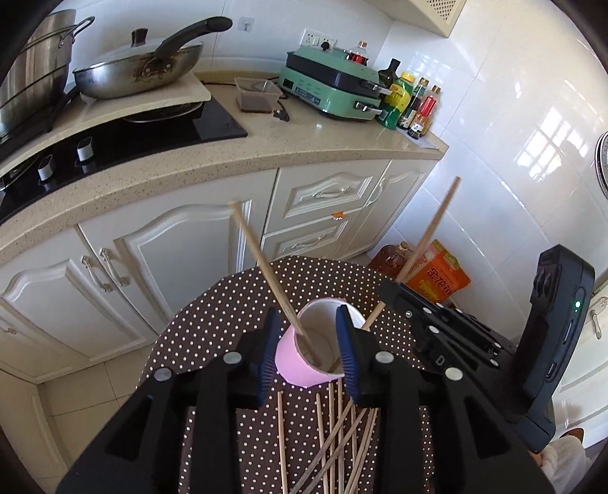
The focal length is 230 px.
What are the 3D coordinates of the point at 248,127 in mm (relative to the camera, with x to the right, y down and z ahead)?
(-125, -274, 441)

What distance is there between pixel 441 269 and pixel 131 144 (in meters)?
1.228

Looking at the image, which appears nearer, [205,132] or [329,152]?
[205,132]

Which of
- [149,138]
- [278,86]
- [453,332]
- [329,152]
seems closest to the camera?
[453,332]

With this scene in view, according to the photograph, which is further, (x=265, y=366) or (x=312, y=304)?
(x=312, y=304)

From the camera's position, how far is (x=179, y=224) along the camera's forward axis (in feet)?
1.348

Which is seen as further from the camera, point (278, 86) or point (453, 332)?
point (278, 86)

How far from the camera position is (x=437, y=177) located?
91.2 cm

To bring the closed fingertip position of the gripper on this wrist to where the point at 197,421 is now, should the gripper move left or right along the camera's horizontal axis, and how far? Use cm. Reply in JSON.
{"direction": "left", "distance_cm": 3.0}

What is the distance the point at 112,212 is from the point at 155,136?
17.3cm

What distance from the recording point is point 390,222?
45.71 inches

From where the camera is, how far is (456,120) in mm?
725

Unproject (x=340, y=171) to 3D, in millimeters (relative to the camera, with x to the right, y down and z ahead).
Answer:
(89, -213, 575)

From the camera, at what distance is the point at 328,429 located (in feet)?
0.787

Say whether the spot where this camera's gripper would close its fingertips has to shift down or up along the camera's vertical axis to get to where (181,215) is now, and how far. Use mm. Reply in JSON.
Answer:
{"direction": "up", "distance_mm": 109}

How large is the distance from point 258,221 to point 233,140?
21.5 cm

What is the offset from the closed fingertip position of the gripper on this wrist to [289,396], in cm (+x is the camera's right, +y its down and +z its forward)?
(-2.1, 14.6, 12.9)

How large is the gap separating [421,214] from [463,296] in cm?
47.1

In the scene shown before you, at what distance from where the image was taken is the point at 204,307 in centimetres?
29.3

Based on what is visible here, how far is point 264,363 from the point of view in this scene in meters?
0.081

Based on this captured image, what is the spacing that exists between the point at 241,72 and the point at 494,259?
1.300 m

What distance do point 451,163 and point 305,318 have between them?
0.998 m

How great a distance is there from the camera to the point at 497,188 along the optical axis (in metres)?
0.693

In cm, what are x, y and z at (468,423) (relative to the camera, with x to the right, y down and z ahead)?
(4.7, 4.9, 4.2)

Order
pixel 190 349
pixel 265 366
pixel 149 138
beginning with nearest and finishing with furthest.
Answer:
pixel 265 366 → pixel 190 349 → pixel 149 138

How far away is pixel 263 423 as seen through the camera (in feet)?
0.749

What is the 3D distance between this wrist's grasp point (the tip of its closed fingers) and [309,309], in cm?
9.4
